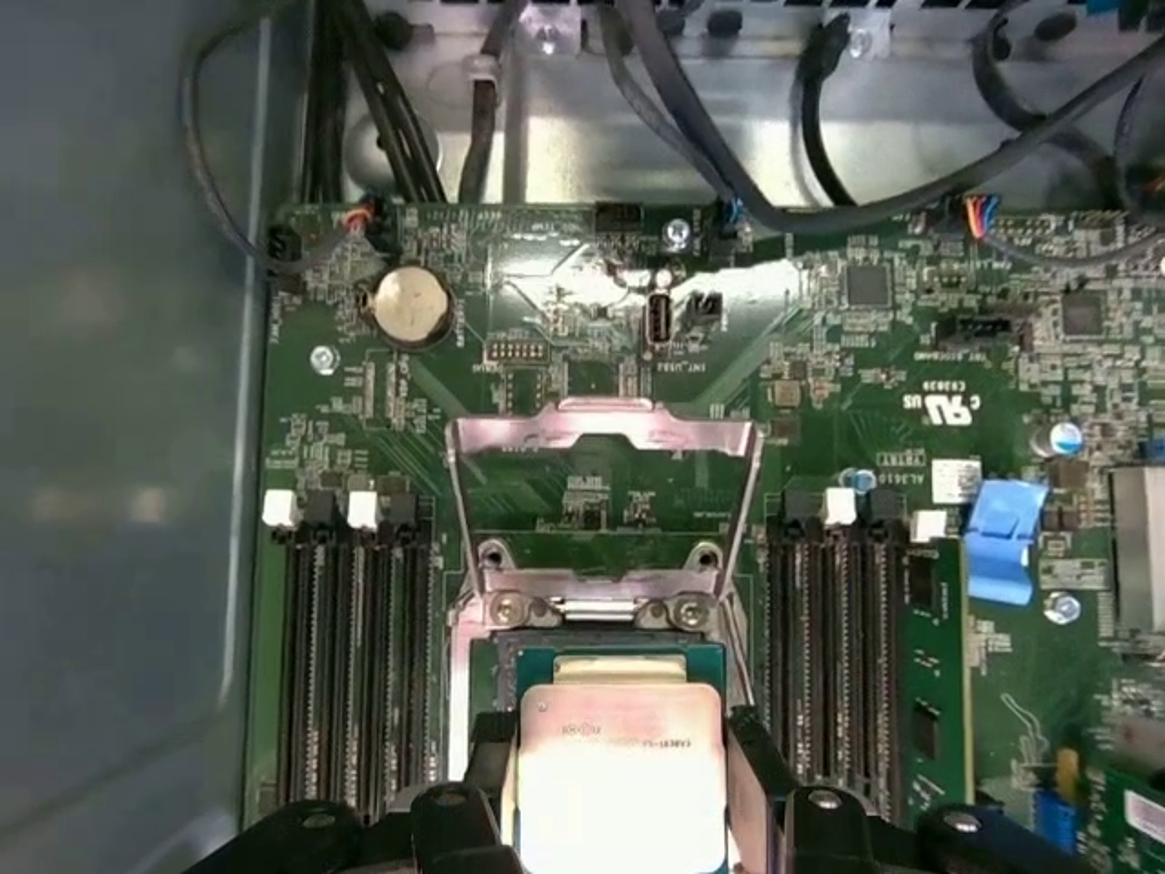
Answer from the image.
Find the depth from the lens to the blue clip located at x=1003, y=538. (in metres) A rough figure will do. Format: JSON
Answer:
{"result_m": 0.18}
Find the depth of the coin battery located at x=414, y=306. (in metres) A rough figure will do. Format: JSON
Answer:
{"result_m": 0.19}
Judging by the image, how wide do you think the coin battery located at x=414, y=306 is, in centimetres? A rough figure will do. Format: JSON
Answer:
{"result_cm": 2}
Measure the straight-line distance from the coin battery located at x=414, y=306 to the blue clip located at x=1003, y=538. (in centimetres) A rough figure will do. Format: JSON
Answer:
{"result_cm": 16}
